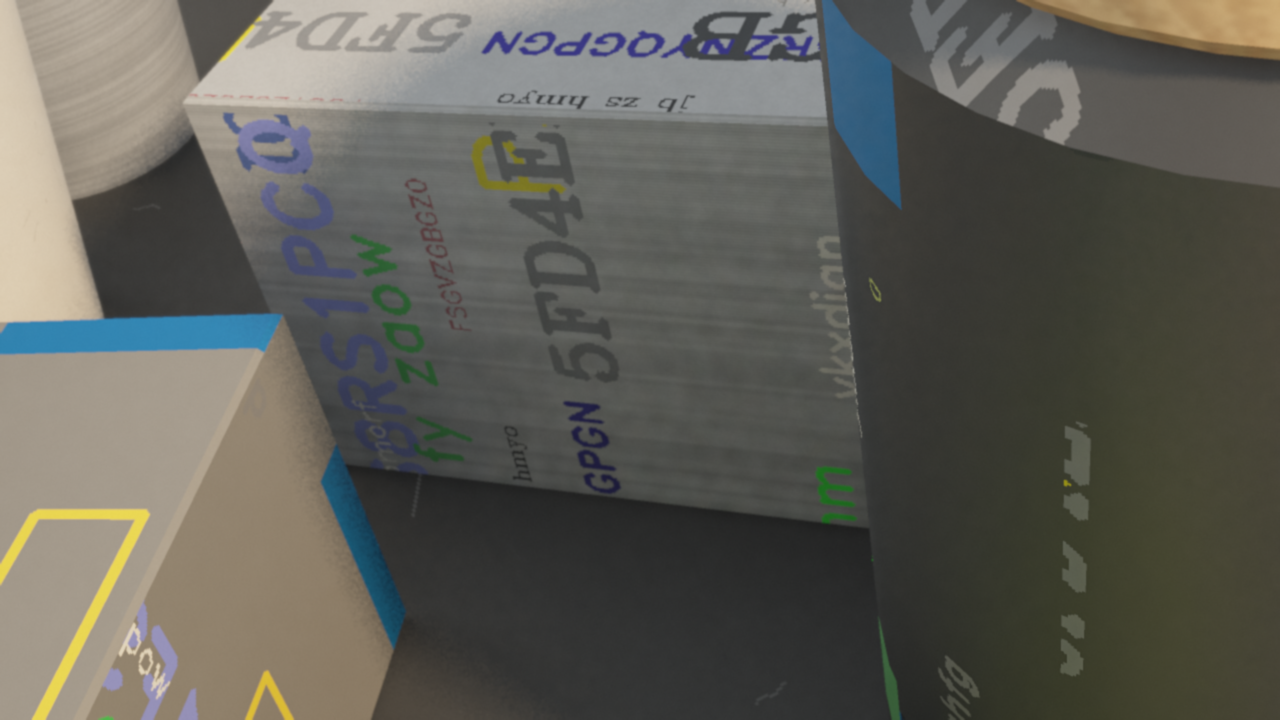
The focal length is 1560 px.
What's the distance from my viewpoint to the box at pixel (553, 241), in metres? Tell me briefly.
The box at pixel (553, 241) lies at roughly 0.222 m from the camera.
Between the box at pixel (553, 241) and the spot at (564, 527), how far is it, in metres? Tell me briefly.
As the crow flies, the spot at (564, 527) to the box at pixel (553, 241) is 0.055 m.
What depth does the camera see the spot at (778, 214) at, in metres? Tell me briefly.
The range from the camera to the spot at (778, 214) is 0.206 m.
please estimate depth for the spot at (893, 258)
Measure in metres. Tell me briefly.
The spot at (893, 258) has a depth from the camera of 0.118 m.
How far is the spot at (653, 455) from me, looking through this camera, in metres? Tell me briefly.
The z-distance from the camera to the spot at (653, 455) is 0.247 m.
